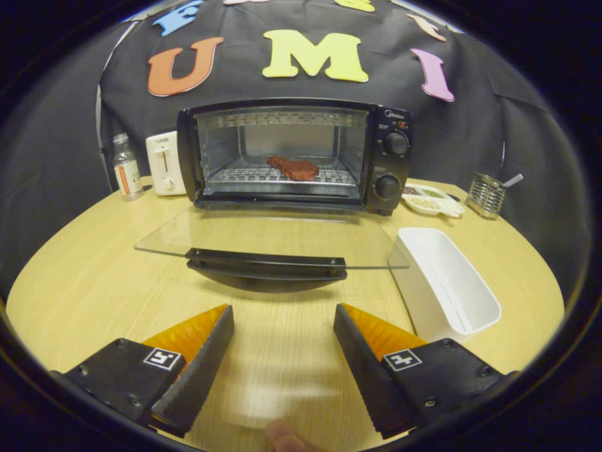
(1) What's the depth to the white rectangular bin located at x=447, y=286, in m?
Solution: about 0.18 m
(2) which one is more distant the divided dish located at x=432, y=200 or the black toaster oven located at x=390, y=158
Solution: the divided dish
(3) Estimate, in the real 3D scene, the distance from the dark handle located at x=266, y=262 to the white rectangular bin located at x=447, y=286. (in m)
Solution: about 0.20 m
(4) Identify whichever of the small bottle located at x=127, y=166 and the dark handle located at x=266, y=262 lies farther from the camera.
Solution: the small bottle
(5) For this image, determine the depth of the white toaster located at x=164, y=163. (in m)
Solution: about 0.34 m
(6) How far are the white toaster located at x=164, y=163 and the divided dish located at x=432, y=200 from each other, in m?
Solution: about 0.58 m
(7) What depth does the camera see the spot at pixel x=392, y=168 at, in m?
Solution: about 0.27 m
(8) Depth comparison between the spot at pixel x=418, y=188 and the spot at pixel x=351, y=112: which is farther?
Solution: the spot at pixel x=418, y=188
